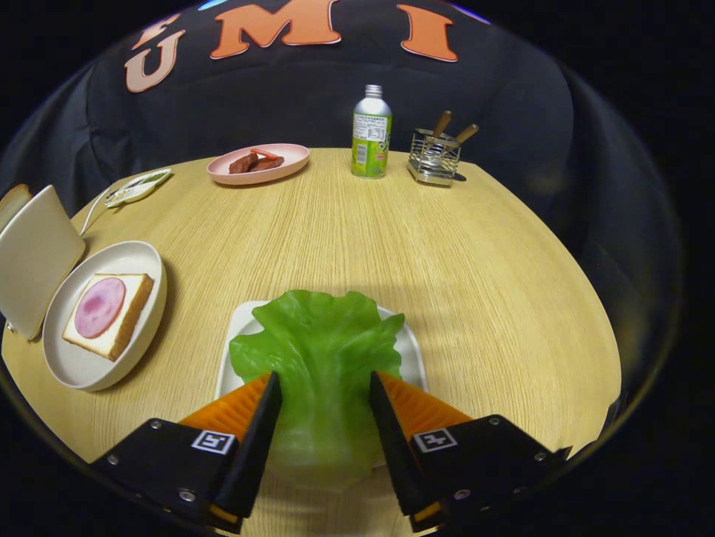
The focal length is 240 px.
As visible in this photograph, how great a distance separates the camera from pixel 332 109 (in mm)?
531

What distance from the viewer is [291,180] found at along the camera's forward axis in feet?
1.314

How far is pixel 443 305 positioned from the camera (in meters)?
0.215

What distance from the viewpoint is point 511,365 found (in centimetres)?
16.9

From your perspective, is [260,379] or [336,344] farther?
[336,344]

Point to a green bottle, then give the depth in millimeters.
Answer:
[372, 134], 344 millimeters

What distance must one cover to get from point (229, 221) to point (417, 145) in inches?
13.78

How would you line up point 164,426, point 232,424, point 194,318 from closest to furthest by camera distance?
1. point 164,426
2. point 232,424
3. point 194,318

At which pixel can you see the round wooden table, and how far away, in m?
(476, 283), 0.242 m

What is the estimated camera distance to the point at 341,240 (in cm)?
27.6

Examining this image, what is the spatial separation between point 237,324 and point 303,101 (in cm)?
67.0

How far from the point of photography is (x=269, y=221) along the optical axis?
29.7 cm

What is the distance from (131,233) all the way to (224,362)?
0.322 meters

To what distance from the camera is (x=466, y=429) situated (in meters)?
0.066

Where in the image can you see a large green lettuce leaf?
(319, 343)

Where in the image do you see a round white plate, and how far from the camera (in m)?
[141,257], 0.203 m

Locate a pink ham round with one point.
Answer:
(100, 307)

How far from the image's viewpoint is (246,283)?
0.214 metres

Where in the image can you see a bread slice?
(129,317)

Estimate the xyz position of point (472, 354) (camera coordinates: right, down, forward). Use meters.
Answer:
(0.098, 0.080, 0.176)

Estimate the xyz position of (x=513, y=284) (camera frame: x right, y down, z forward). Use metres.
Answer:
(0.188, 0.019, 0.249)

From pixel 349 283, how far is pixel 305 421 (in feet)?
0.475

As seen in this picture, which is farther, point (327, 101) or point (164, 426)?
point (327, 101)
